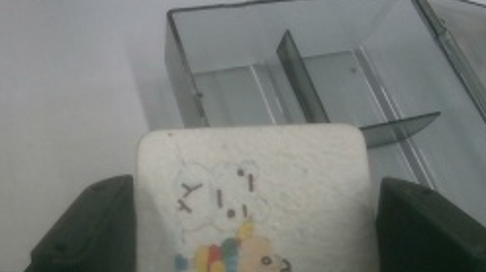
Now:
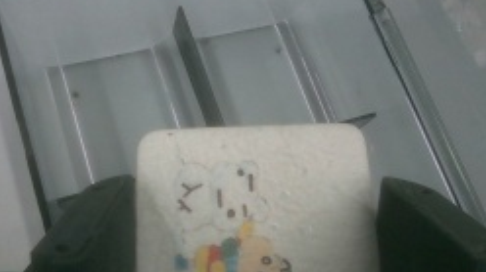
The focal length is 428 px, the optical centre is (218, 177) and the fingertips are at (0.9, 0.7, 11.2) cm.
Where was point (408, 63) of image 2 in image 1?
[469, 73]
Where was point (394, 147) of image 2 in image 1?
[459, 145]
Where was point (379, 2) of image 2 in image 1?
[441, 27]
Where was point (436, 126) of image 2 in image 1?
out of view
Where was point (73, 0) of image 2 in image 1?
[217, 21]
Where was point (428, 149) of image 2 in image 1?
out of view
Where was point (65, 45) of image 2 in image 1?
[198, 57]
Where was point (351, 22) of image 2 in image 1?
[414, 47]
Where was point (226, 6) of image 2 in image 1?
[321, 32]
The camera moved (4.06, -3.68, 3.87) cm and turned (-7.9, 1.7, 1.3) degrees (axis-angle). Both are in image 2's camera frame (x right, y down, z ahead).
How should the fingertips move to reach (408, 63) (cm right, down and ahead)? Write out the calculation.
Same point in image 1: (469, 73)
Lens distortion: small
Corrected for the turn = (469, 73) rotated by (7.9, -1.7, -1.3) degrees = (460, 5)
Disparity in y = 5 - 63 = -58 px
Pixels from centre = 5 - 177 = -172 px
Depth = (focal length * move down - pixels from centre * move ahead) / disparity = (428 * (-3.68) - (-172) * 3.87) / (-58) = (-1575.04 - (-665.64)) / (-58) = -909.4 / (-58) = 15.7 cm
Right of the camera = (x - centre x) * depth / focal length = (408 - 218) * 15.7 / 428 = 7.0 cm
Down from the camera = (y - centre y) * depth / focal length = (63 - 177) * 15.7 / 428 = -4.2 cm
From the fingertips = (right, down, depth) - fingertips = (7.0, -4.2, 15.7) - (0.9, 0.7, 11.2) = (6.1, -4.9, 4.5) cm
If I closed now, would that point be between the fingertips? no
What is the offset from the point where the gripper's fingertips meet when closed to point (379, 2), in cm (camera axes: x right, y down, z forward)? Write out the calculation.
Same point in image 1: (441, 27)
Lens distortion: small
Corrected for the turn = (441, 27) rotated by (7.9, -1.7, -1.3) degrees = (434, -45)
Disparity in x = 434 - 379 = 55 px
Pixels from centre = 434 - 218 = 216 px
Depth = (focal length * move right - pixels from centre * move ahead) / disparity = (428 * 4.06 - 216 * 3.87) / 55 = (1737.68 - 835.92) / 55 = 901.76 / 55 = 16.4 cm
Right of the camera = (x - centre x) * depth / focal length = (379 - 218) * 16.4 / 428 = 6.2 cm
Down from the camera = (y - centre y) * depth / focal length = (2 - 177) * 16.4 / 428 = -6.7 cm
From the fingertips = (right, down, depth) - fingertips = (6.2, -6.7, 16.4) - (0.9, 0.7, 11.2) = (5.3, -7.4, 5.2) cm
If I closed now, would that point be between the fingertips? no
